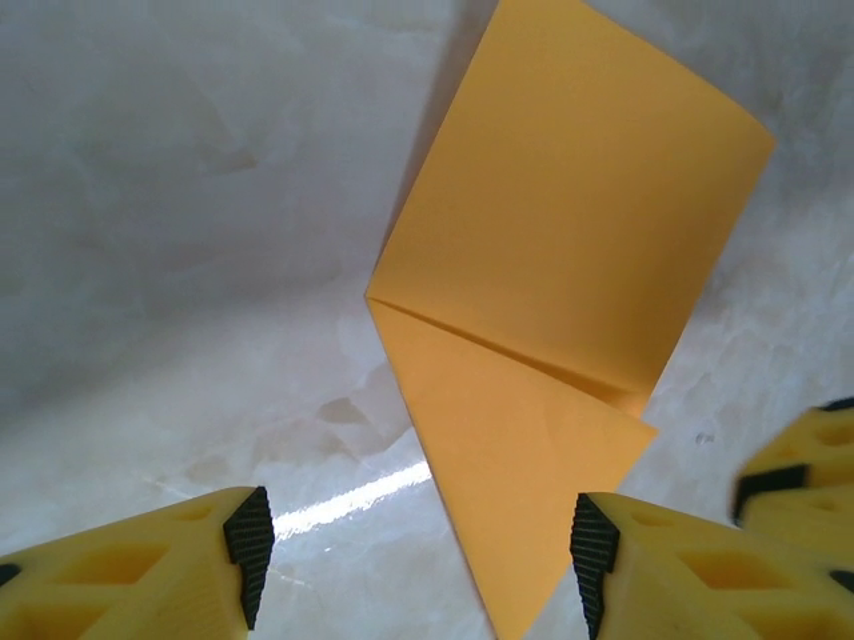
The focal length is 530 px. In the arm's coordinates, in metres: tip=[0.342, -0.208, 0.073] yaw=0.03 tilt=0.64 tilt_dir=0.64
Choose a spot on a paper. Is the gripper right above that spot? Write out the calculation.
Paper: at (561, 254)
Spot straight below the gripper: (310, 430)
Error right in the picture: about 0.078 m
Error up in the picture: about 0.049 m
Picture right, in the arm's axes = (cos(yaw), sin(yaw)) = (cos(0.03), sin(0.03)) = (1.000, 0.030)
Picture up, in the arm's axes = (-sin(yaw), cos(yaw)) = (-0.030, 1.000)
Move = error right * picture right + error up * picture up = 0.078 * (1.000, 0.030) + 0.049 * (-0.030, 1.000) = (0.077, 0.051) m
Target = tip + move = (0.342, -0.208) + (0.077, 0.051) = (0.419, -0.157) m
Length of the move = sqrt(0.077^2 + 0.051^2) = 0.092 m
Lined up (within 0.02 m)? 0.092 >= 0.02, so no
